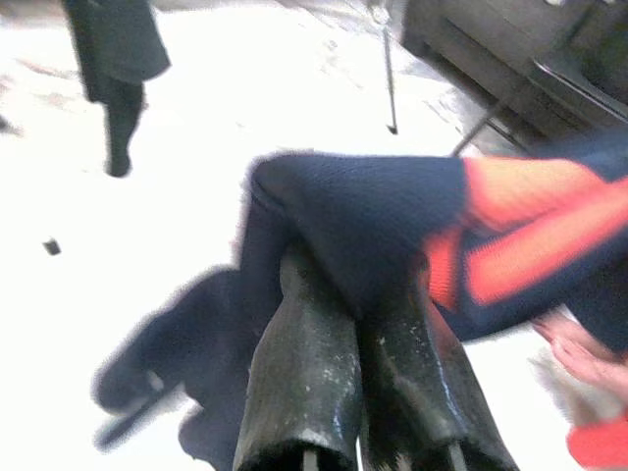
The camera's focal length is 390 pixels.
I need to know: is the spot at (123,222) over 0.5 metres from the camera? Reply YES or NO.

YES

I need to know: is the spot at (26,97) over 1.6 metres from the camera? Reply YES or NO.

NO

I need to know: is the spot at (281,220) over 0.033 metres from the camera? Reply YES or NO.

YES

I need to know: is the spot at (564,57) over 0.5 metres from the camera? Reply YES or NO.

YES

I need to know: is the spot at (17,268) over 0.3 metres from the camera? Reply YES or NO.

YES

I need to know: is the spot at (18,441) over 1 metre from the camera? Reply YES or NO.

NO

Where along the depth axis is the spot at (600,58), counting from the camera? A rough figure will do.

0.84 metres

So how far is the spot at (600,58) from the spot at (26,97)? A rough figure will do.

1.37 metres

